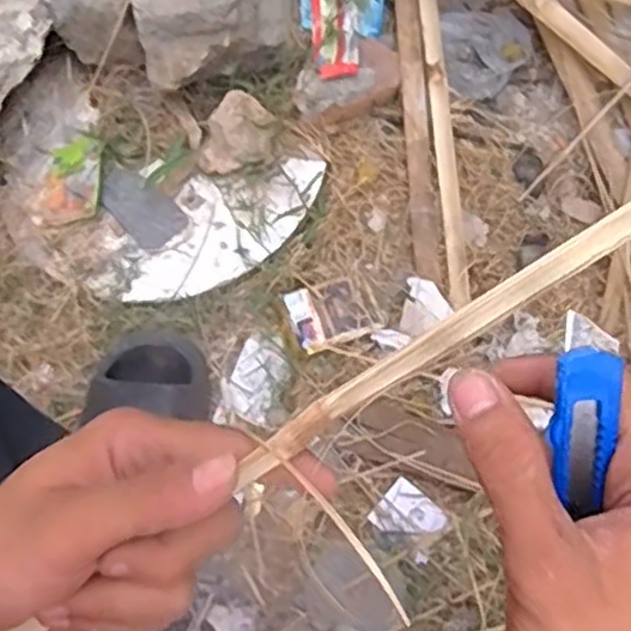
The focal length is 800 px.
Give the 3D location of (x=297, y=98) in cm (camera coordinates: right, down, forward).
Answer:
(-1.9, -24.7, 87.8)

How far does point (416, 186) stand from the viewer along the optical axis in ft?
2.841

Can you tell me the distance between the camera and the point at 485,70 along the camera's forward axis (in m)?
0.899

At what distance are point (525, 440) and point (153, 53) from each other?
70.3 cm

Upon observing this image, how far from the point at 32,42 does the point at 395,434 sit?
22.10 inches

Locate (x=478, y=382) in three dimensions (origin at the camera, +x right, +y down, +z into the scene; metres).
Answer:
(0.053, 0.020, 0.257)

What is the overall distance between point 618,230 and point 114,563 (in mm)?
215

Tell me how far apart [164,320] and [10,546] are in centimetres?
58.6

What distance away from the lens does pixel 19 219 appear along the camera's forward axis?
3.003 feet

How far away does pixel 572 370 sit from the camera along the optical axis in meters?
0.259

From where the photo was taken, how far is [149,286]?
34.76 inches

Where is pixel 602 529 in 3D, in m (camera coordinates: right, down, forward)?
(0.091, 0.066, 0.255)

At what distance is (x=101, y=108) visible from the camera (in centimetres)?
94.0

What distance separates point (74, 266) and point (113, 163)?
0.403 ft

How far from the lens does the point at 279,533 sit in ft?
2.653

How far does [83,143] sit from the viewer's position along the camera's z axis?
913 mm

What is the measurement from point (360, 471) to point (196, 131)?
0.406m

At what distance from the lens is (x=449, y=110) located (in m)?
0.880
